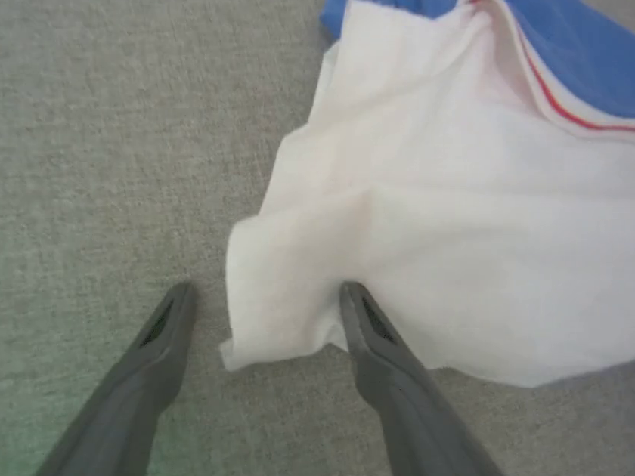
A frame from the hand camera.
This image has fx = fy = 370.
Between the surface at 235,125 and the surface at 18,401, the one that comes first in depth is the surface at 18,401.
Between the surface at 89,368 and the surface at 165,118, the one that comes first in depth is the surface at 89,368.
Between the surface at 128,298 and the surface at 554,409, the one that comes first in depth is the surface at 128,298.
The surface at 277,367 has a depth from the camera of 9.3 cm.
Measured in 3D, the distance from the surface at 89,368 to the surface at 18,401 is 1.6 cm.
